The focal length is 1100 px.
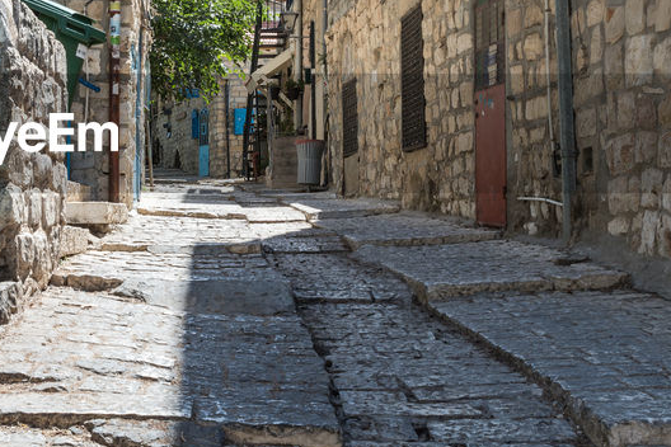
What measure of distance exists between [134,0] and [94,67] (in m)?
1.22

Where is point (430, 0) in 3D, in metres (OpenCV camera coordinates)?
(0.85, -2.03, 10.11)

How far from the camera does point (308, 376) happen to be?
14.2 ft

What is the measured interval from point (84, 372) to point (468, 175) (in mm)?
5373

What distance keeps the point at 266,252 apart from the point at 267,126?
19.7 metres

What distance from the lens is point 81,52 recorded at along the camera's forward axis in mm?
9474

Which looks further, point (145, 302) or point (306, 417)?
point (145, 302)

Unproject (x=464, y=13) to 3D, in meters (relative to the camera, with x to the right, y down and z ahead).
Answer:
(1.01, -1.67, 8.88)

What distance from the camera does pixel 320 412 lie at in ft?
12.5

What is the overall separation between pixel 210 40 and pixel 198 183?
3444 millimetres

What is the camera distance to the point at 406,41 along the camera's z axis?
1146 centimetres

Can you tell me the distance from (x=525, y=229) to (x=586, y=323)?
263 centimetres

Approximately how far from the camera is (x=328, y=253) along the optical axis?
7.94 metres

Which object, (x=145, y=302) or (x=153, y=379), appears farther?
(x=145, y=302)

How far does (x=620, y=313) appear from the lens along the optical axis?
16.7 ft

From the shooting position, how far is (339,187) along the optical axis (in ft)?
54.3

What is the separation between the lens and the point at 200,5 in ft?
77.2

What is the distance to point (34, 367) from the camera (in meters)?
3.97

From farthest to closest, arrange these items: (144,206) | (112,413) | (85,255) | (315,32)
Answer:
(315,32)
(144,206)
(85,255)
(112,413)

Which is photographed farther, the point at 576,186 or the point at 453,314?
the point at 576,186

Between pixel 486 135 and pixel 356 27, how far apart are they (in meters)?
6.93

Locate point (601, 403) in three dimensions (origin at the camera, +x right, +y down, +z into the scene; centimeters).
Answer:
(83, 57, 375)

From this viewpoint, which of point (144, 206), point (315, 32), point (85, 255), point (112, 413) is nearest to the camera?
point (112, 413)
